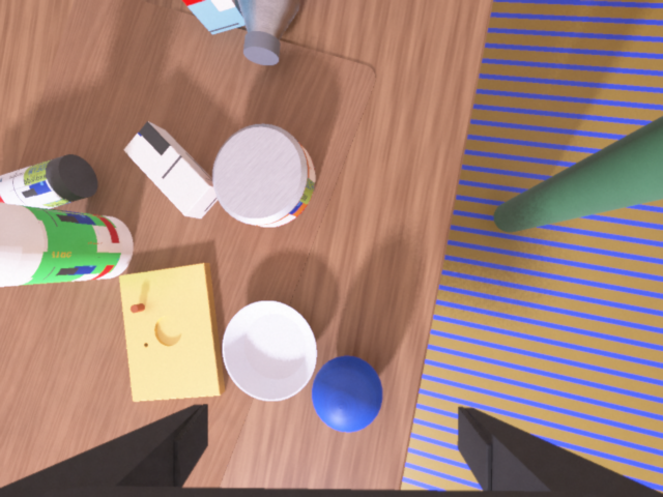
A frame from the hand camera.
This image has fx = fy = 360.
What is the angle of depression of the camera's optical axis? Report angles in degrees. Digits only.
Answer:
78
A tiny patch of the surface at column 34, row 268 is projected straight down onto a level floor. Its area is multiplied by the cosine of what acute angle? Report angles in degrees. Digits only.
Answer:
90
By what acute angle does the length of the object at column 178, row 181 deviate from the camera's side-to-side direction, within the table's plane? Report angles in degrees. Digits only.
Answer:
44
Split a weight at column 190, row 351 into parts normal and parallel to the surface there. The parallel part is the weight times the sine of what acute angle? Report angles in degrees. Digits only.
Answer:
0
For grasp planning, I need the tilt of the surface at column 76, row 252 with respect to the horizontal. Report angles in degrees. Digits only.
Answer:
90
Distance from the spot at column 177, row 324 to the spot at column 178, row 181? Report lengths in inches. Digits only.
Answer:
5
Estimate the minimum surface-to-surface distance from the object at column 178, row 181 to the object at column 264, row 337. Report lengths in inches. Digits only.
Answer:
4
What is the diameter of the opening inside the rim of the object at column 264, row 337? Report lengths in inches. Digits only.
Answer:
3
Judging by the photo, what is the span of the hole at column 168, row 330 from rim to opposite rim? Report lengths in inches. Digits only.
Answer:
1
